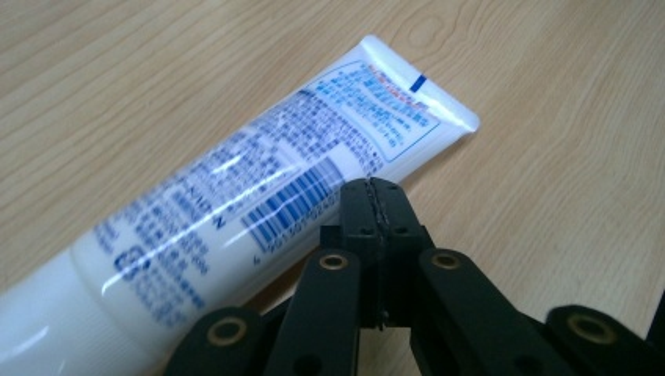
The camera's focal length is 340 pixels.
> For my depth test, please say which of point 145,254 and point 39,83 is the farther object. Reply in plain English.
Point 39,83 is further.
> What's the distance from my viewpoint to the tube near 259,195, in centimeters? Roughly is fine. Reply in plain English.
It's roughly 11 centimetres from the lens.
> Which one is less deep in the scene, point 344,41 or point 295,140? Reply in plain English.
Point 295,140 is in front.
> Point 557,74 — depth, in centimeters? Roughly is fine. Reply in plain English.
Around 15 centimetres.
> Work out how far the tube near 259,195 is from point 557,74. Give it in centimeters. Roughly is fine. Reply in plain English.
About 15 centimetres.
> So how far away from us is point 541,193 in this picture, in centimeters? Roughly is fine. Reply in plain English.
The camera is 13 centimetres from point 541,193.
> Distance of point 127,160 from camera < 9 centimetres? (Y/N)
N
